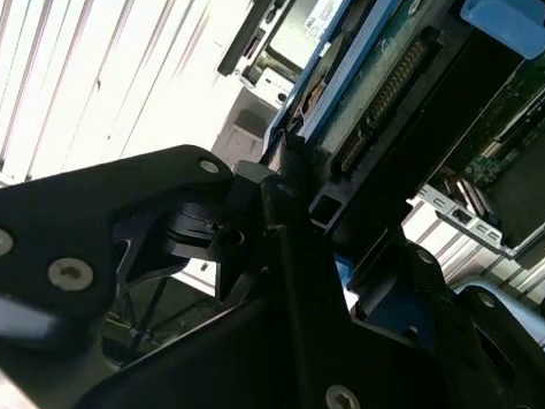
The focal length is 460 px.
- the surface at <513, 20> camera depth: 95 millimeters
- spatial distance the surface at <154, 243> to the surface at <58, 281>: 36 millimeters
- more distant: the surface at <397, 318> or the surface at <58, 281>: The surface at <397, 318>
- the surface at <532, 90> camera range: 444 millimeters
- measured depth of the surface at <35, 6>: 539 millimeters
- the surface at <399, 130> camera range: 116 millimeters
